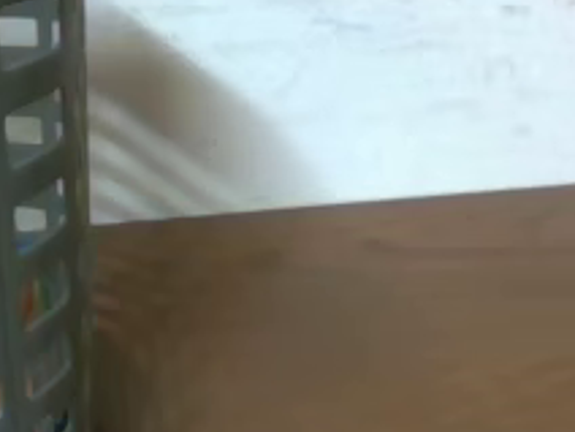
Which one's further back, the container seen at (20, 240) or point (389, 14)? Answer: Point (389, 14).
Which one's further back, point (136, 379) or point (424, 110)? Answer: Point (424, 110).
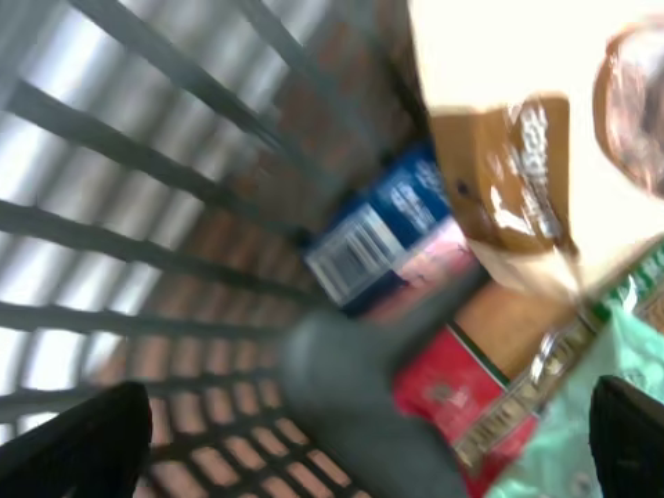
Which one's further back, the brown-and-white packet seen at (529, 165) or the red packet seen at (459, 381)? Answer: The red packet.
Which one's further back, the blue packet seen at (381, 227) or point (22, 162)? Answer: The blue packet seen at (381, 227).
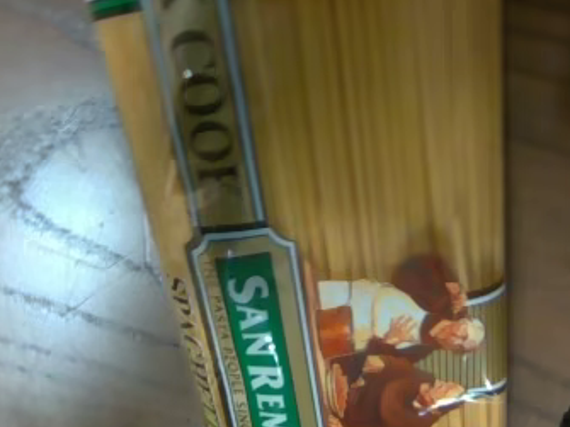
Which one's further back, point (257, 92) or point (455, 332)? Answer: Point (455, 332).
